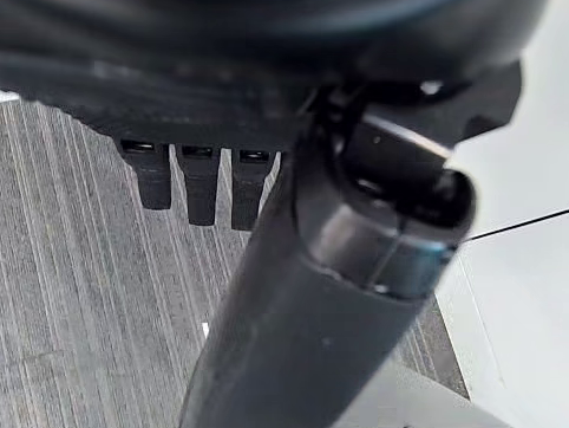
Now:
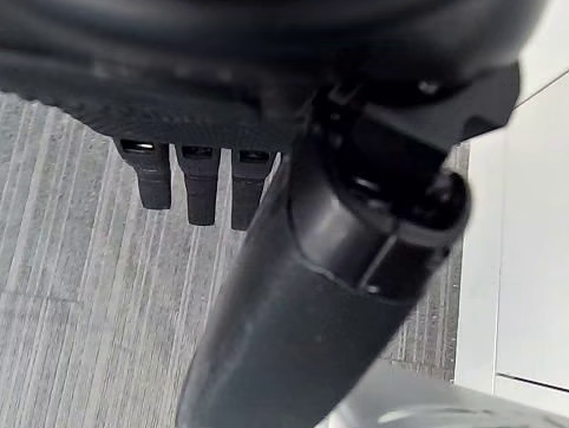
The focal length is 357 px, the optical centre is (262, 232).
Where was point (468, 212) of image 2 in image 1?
on the gripper
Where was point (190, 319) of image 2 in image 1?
[175, 319]
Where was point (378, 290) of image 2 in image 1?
on the gripper
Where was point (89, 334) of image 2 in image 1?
[81, 376]
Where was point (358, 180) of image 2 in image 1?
on the gripper
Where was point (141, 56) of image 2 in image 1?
on the gripper
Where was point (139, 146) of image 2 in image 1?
on the gripper
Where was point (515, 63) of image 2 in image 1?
on the gripper
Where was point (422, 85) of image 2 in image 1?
on the gripper
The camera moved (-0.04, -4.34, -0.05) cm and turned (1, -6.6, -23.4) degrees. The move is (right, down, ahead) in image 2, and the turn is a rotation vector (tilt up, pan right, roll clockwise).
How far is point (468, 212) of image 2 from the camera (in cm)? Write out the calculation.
Match in image 1: it moves with the camera, so can't triangulate
Depth ~ 5.3 cm
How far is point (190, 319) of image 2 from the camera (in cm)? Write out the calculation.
Match in image 1: (175, 319)
Lens distortion: small
Corrected for the turn = (175, 319) rotated by (-1, 6.6, 23.4) degrees = (188, 290)
Parallax in y = 290 - 319 = -29 px
Pixels from centre = 290 - 232 = 58 px
Depth = (focal length * move down - pixels from centre * move ahead) / parallax = (357 * (-4.34) - 58 * (-0.05)) / (-29) = (-1549.38 - (-2.9)) / (-29) = -1546.48 / (-29) = 53.3 cm
